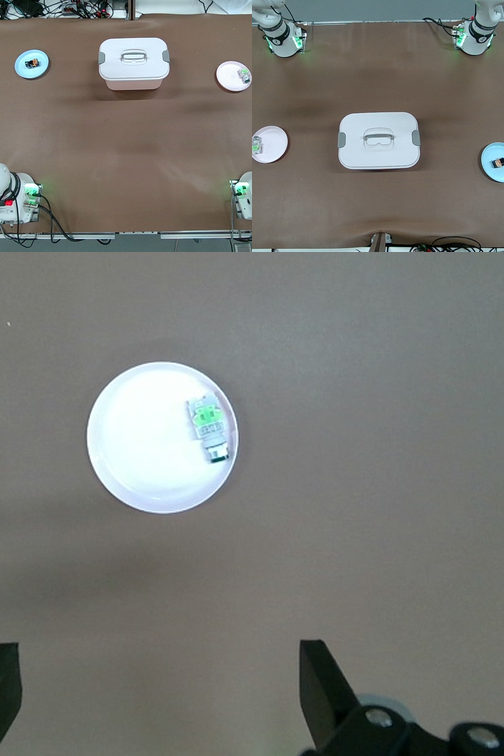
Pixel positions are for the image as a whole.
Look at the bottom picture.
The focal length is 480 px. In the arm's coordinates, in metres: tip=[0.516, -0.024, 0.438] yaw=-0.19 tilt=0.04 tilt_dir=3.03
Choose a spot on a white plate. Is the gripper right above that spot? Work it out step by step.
White plate: at (133, 444)
Spot straight below the gripper: (192, 483)
Error right in the picture ≈ -0.073 m
Error up in the picture ≈ 0.050 m
Picture right, in the arm's axes = (cos(yaw), sin(yaw)) = (cos(-0.19), sin(-0.19)) = (0.982, -0.189)
Picture up, in the arm's axes = (-sin(yaw), cos(yaw)) = (0.189, 0.982)
Move = error right * picture right + error up * picture up = -0.073 * (0.982, -0.189) + 0.050 * (0.189, 0.982) = (-0.062, 0.063) m
New position = tip + move = (0.516, -0.024) + (-0.062, 0.063) = (0.454, 0.039) m
Distance to move = sqrt((-0.062)^2 + 0.063^2) = 0.088 m
Lined up (within 0.02 m)? 0.088 >= 0.02, so no
